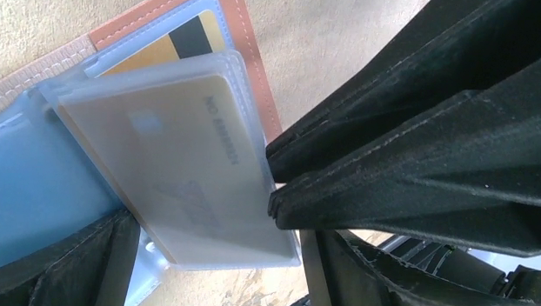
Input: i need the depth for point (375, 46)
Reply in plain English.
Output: The estimated depth of point (375, 46) from the camera is 0.226 metres.
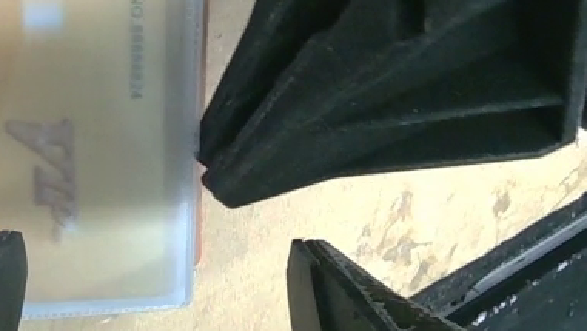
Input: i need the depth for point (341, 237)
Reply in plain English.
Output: The estimated depth of point (341, 237) from the camera is 0.266 metres.
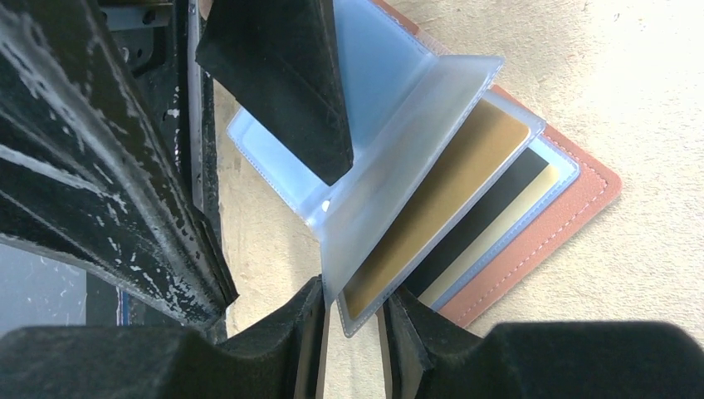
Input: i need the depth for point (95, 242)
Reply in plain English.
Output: The estimated depth of point (95, 242) from the camera is 0.075 metres.
